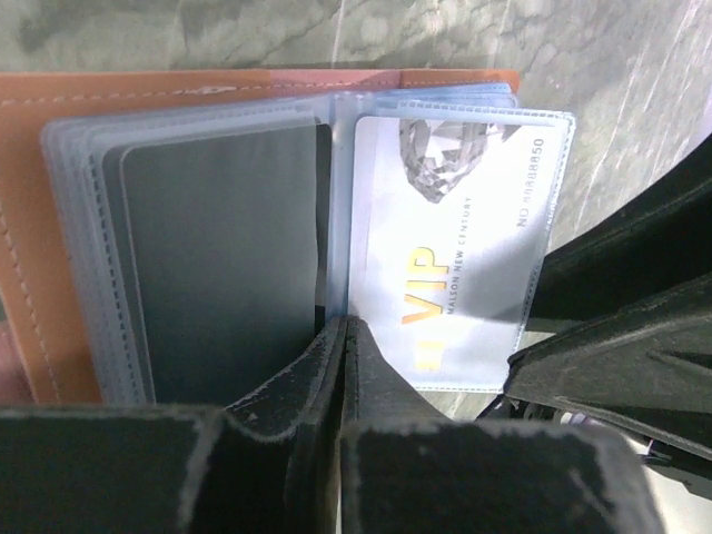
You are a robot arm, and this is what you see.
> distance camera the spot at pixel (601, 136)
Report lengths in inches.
10.6 in
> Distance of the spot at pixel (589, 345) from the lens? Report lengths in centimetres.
11.7 cm
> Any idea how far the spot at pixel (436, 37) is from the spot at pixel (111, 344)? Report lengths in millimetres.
123 mm
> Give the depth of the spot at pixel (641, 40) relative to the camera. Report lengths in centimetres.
26.7 cm
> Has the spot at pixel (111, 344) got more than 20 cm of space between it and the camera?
no
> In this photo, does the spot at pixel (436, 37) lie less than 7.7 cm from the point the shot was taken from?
no
